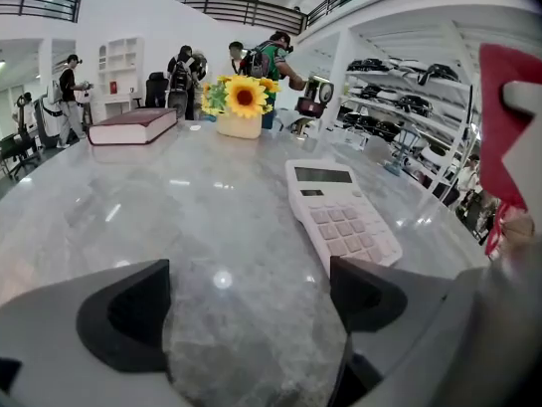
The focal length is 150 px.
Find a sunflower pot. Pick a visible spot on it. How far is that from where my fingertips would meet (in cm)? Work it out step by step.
Where the fingertips would meet: at (262, 257), depth ≈ 11.0 cm
Sunflower pot: at (230, 123), depth ≈ 35.6 cm
Ahead = object depth - fingertip depth = 35.6 - 11.0 = 24.6 cm
Right of the fingertips ≈ -6.3 cm
Down from the fingertips ≈ -21.6 cm
Distance = √(ahead² + right² + down²) = √(24.6² + (-6.3)² + (-21.6)²) = 33.3 cm
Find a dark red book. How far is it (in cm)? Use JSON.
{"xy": [141, 125], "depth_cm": 24.0}
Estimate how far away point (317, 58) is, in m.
3.309
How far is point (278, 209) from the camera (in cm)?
17.1
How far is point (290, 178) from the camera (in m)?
0.170
